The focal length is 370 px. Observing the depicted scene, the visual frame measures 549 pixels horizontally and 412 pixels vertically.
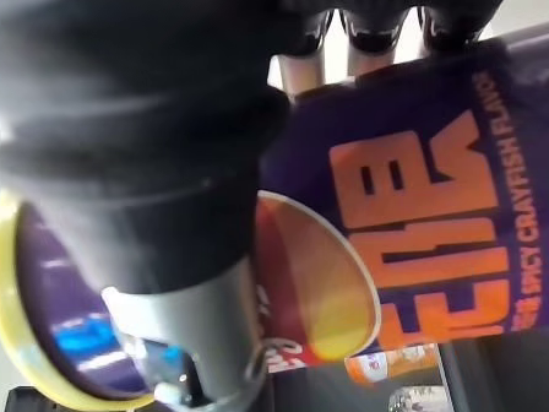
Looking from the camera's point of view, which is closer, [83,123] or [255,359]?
[83,123]

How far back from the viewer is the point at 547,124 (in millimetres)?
79

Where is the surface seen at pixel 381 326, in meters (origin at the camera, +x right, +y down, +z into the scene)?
(0.026, 0.029, 0.088)

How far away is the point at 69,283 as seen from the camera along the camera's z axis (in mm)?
94

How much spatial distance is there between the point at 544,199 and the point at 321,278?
0.175 feet

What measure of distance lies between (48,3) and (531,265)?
98mm

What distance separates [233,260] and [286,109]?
28mm

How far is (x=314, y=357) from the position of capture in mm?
94

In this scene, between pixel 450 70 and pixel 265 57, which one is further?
pixel 450 70

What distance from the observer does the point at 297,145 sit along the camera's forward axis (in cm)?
8.9

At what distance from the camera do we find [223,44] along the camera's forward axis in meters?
0.05

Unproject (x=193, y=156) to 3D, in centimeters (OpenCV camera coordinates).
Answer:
(-1.1, -0.7, 5.2)

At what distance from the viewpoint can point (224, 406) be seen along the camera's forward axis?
80 mm

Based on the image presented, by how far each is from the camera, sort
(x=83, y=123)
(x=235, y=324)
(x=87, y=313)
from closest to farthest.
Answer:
(x=83, y=123), (x=235, y=324), (x=87, y=313)

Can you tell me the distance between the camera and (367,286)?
8.7cm

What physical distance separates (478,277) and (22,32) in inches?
3.62

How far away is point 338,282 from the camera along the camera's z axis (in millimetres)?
88

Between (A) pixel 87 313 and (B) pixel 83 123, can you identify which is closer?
(B) pixel 83 123

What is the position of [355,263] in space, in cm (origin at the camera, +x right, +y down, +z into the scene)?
(1.9, 1.3, 8.6)

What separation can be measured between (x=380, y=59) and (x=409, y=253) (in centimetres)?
6.7

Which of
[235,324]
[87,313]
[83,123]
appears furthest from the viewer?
[87,313]

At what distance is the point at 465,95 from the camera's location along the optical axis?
84 millimetres
